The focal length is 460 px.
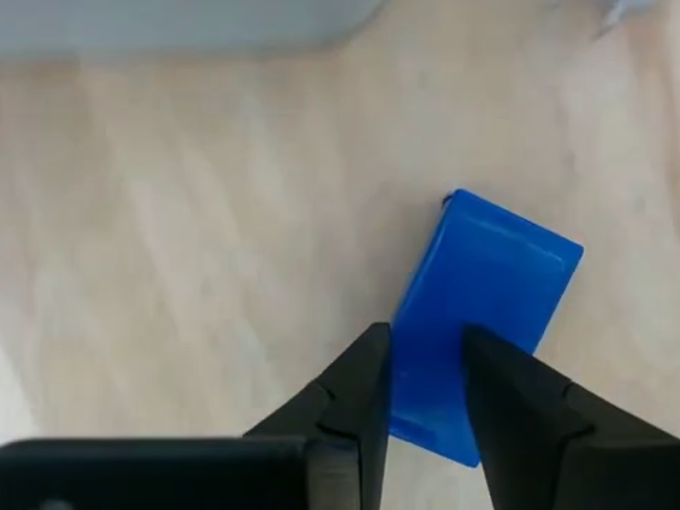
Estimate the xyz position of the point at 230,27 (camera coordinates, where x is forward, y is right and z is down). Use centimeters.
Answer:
(9.3, -2.1, -4.5)

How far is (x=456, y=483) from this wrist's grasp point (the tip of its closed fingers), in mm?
38

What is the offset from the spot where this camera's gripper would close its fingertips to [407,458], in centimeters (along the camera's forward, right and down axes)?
(0.2, -0.4, 3.0)

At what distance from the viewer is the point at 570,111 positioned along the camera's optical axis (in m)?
0.091

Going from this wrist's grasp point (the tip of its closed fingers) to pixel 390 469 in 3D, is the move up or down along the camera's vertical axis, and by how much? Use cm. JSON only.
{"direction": "down", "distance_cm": 3.2}

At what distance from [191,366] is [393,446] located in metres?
0.051

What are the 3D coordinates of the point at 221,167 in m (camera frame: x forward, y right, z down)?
(0.098, -0.024, -0.018)

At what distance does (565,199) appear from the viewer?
0.095 metres

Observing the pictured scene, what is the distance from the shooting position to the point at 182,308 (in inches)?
4.12

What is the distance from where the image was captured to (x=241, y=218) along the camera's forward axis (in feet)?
0.328

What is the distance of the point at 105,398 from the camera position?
0.110m

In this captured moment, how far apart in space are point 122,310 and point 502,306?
0.271ft

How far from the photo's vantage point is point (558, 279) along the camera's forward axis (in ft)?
0.294

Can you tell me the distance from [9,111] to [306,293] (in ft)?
0.231

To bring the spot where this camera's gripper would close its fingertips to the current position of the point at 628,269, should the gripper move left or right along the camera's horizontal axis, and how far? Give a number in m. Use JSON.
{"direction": "right", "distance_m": 0.045}

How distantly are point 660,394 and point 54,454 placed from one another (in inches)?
4.76

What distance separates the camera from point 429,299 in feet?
0.308

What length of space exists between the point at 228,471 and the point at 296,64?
0.079m

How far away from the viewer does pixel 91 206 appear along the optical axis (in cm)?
10.1

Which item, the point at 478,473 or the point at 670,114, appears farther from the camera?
the point at 478,473

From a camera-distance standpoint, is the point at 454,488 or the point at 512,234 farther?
the point at 454,488

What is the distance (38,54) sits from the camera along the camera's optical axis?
9.6 cm

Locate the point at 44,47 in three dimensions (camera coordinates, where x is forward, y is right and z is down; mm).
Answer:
(95, -58, -41)
